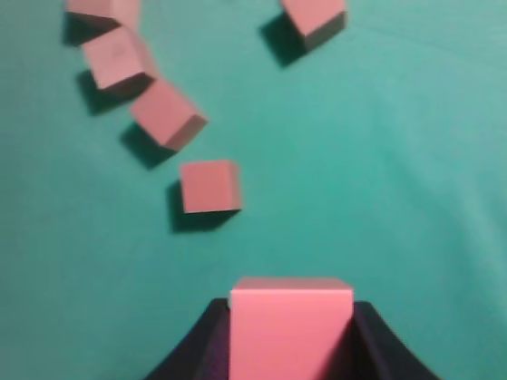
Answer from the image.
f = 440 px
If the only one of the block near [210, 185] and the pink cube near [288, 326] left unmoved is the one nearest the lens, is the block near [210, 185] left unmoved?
no
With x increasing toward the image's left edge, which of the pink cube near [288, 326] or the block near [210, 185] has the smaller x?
the pink cube
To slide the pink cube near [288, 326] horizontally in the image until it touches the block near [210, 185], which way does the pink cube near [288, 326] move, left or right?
left
